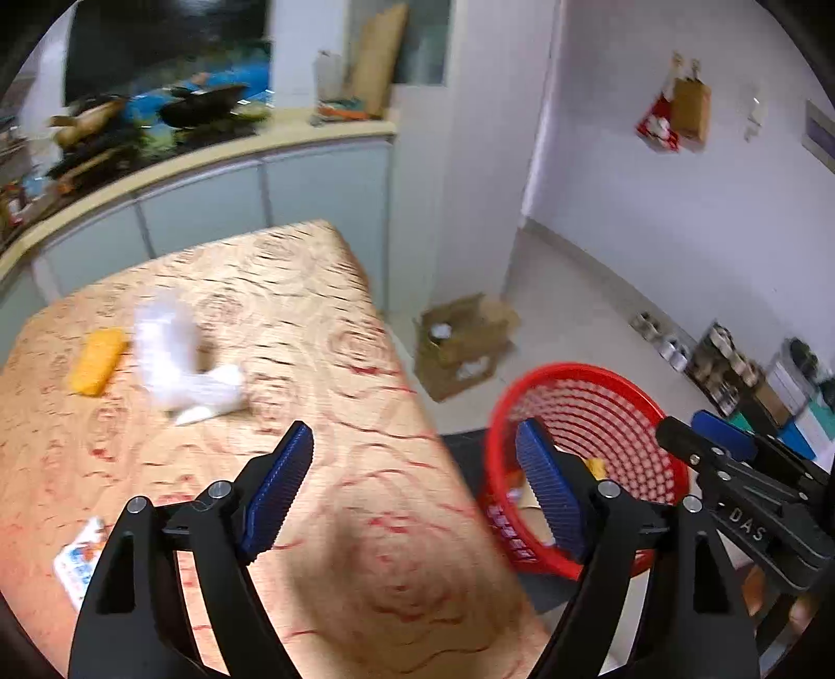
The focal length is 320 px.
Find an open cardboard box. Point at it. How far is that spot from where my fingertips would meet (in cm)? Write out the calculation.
Where the fingertips would meet: at (414, 426), depth ≈ 13.1 cm
Open cardboard box: at (460, 344), depth ≈ 94.4 cm
Forward = object depth - fingertip depth = 94.4 - 13.1 = 81.3 cm
Right of the fingertips ≈ 13.3 cm
Down from the fingertips ≈ -2.9 cm
Total distance = sqrt(forward^2 + right^2 + down^2) = sqrt(81.3^2 + 13.3^2 + (-2.9)^2) = 82.4 cm
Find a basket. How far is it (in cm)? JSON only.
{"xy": [575, 369], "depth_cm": 28.4}
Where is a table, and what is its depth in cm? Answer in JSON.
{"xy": [314, 292], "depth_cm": 32.5}
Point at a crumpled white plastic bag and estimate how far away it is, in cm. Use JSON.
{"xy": [177, 361], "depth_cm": 18.9}
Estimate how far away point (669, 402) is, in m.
1.096
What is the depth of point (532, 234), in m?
2.107
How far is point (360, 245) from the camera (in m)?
1.004
